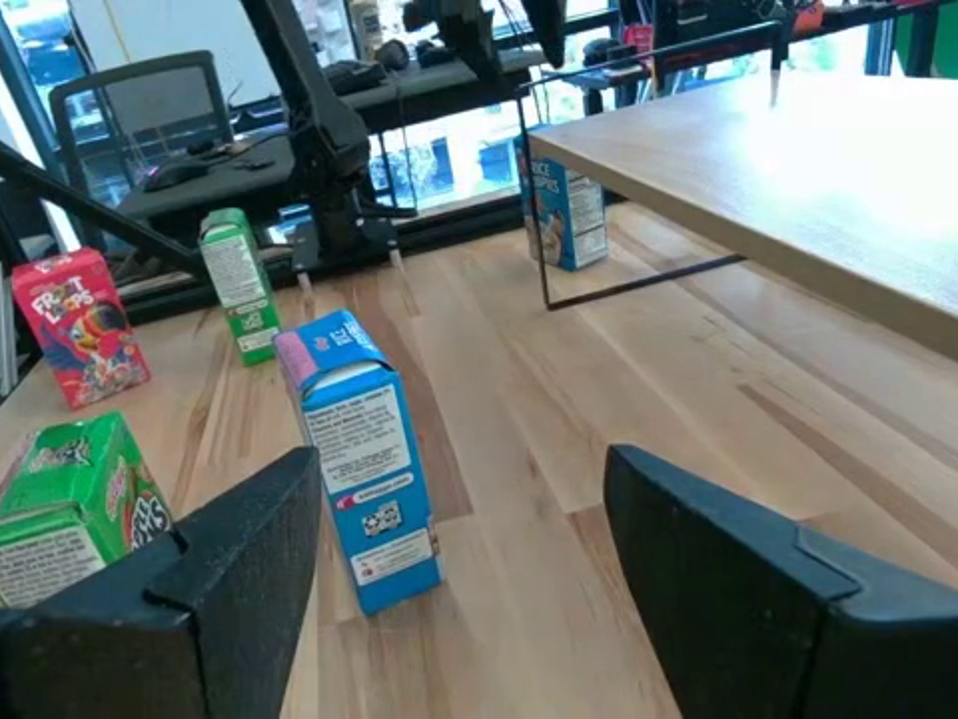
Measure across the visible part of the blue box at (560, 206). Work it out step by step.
Physical span ≈ 7.3 cm
Endpoints: (523, 211), (604, 202)
Span in the image = sqrt((604 - 523)^2 + (211 - 202)^2) = 81 px
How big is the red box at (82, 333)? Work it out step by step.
Physical span ≈ 12.9 cm
Endpoints: (50, 257), (107, 394)
Span in the image = sqrt((107 - 50)^2 + (394 - 257)^2) = 148 px
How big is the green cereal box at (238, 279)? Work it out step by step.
Physical span ≈ 13.6 cm
Endpoints: (216, 210), (265, 358)
Span in the image = sqrt((265 - 216)^2 + (358 - 210)^2) = 156 px
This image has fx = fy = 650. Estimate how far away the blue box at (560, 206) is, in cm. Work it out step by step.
Depth = focal length * physical span / span in the image = 650 * 7.3 / 81 = 58.6 cm
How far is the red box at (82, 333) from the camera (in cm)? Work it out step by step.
Depth = focal length * physical span / span in the image = 650 * 12.9 / 148 = 56.7 cm
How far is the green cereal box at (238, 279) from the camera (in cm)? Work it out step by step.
Depth = focal length * physical span / span in the image = 650 * 13.6 / 156 = 56.7 cm
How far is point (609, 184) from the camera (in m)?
0.353
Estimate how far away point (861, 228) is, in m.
0.217
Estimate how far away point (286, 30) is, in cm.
64.5
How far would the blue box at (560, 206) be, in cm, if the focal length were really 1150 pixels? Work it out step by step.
Depth = focal length * physical span / span in the image = 1150 * 7.3 / 81 = 103.6 cm
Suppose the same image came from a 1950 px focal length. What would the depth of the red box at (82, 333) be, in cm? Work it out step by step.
Depth = focal length * physical span / span in the image = 1950 * 12.9 / 148 = 170.0 cm
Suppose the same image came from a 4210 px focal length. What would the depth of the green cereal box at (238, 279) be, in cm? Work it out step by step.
Depth = focal length * physical span / span in the image = 4210 * 13.6 / 156 = 367.0 cm
